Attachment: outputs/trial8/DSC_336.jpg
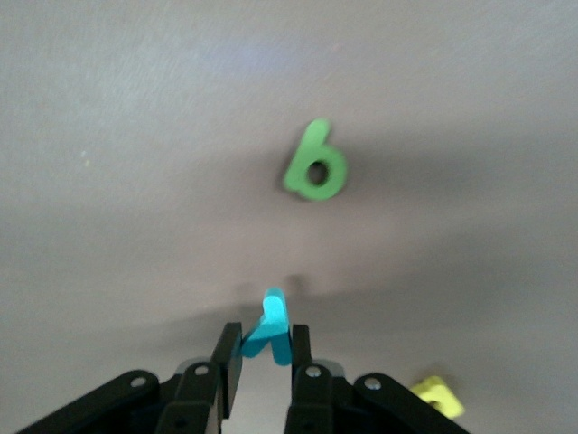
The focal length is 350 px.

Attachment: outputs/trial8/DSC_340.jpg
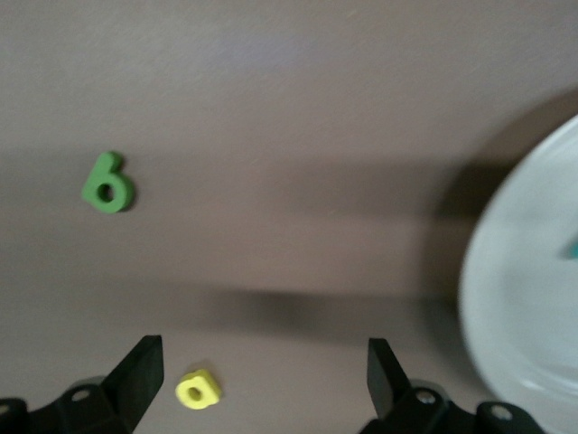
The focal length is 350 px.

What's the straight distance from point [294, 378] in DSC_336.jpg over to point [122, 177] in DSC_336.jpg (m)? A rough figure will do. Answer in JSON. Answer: {"value_m": 0.12}
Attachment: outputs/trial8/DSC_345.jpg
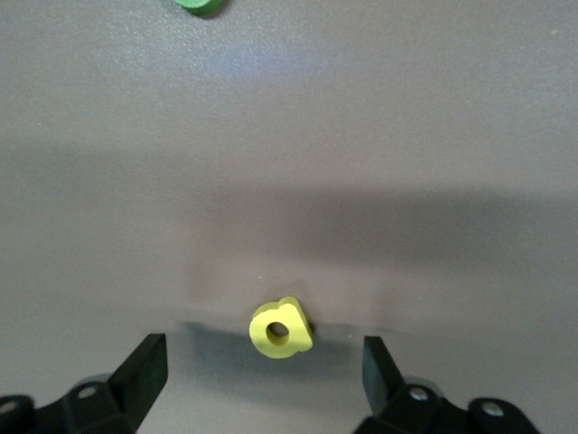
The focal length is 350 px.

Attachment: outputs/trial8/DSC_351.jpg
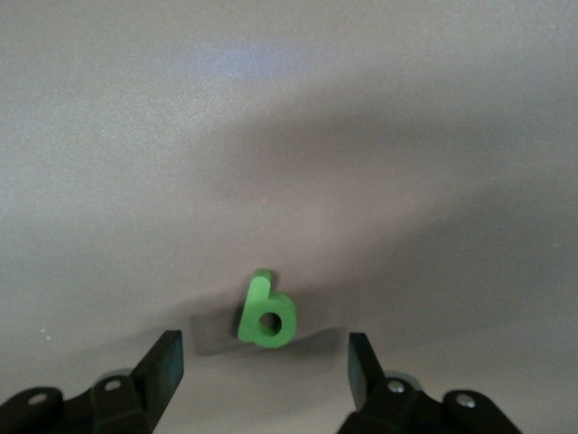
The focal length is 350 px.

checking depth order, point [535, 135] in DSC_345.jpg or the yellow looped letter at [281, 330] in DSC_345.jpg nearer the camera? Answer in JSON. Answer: {"value": "point [535, 135] in DSC_345.jpg"}
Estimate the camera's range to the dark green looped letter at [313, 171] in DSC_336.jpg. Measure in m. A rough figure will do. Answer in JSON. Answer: {"value_m": 0.16}
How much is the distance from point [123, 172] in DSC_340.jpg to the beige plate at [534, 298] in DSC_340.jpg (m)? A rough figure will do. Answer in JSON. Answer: {"value_m": 0.24}
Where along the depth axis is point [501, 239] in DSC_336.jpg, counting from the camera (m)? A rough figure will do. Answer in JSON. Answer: {"value_m": 0.17}
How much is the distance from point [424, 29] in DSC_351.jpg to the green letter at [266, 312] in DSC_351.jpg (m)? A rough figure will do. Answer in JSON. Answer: {"value_m": 0.13}
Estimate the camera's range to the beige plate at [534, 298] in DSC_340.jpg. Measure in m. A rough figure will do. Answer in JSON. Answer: {"value_m": 0.19}
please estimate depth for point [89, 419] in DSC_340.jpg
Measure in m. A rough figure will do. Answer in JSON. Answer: {"value_m": 0.10}
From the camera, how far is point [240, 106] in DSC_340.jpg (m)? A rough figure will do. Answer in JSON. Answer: {"value_m": 0.18}
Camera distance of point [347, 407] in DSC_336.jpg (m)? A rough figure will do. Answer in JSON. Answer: {"value_m": 0.11}
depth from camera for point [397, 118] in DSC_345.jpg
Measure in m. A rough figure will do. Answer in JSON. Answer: {"value_m": 0.13}
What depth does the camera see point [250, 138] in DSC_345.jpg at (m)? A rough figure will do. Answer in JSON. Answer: {"value_m": 0.14}
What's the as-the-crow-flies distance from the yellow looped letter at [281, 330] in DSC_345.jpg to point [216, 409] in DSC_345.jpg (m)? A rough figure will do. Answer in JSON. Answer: {"value_m": 0.06}
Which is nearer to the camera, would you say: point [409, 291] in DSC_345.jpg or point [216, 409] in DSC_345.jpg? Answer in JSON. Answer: {"value": "point [409, 291] in DSC_345.jpg"}
